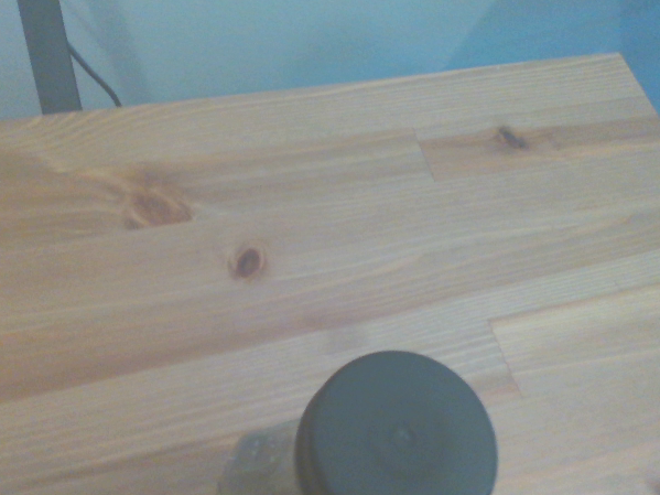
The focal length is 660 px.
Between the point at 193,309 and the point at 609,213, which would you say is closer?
the point at 193,309

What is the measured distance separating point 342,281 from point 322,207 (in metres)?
0.050

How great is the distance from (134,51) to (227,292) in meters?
0.470

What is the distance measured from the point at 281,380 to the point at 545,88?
28.7cm

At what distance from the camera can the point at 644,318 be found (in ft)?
1.278

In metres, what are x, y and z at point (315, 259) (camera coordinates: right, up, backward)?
(-0.008, -0.007, -0.377)

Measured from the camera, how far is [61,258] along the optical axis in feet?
1.162

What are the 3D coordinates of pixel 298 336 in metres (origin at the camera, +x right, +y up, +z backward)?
(-0.017, -0.047, -0.352)

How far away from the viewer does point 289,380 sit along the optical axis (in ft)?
1.110

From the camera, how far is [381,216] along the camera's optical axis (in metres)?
0.399

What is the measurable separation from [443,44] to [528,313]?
535 mm

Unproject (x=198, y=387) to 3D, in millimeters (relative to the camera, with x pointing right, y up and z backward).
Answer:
(-65, -70, -330)

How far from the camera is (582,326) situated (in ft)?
1.248

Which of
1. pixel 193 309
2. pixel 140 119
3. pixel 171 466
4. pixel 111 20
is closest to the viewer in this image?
pixel 171 466

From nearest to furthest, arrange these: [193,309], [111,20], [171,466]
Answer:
[171,466]
[193,309]
[111,20]

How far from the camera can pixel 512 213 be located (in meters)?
0.415

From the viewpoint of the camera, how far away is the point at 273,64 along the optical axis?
0.794m

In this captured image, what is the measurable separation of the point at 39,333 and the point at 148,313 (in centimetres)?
5.3

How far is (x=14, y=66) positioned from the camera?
716mm

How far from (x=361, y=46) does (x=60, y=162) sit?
1.642ft

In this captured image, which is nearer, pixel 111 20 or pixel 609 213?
pixel 609 213

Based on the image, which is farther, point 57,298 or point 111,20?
point 111,20

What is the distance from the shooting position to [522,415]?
1.141 feet
